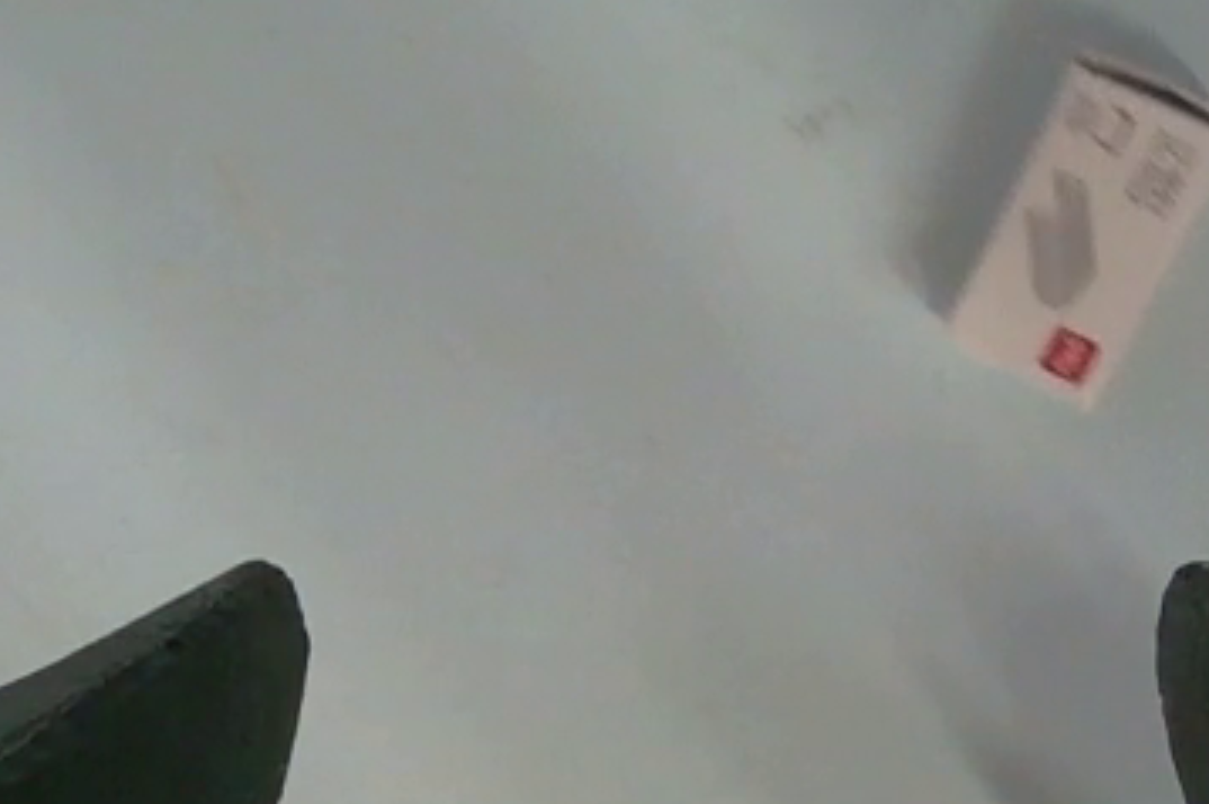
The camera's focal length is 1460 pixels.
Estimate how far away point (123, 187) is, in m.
0.309
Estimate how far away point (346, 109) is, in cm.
29.4
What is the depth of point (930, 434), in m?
0.288
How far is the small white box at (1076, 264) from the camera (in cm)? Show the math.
Real size ≈ 5.5 cm
Edges: (1024, 372), (1163, 86)
Size in the image = √((1163 - 1024)² + (372 - 86)²) = 318 px
Distance = focal length · real size / size in the image = 1460 · 5.5 / 318 = 25.3 cm
